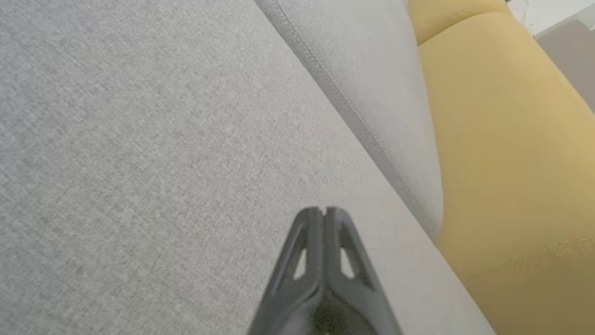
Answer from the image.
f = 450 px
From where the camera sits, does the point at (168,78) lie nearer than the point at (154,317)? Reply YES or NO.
NO.
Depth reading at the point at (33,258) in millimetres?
155
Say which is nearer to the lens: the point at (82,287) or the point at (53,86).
point at (82,287)
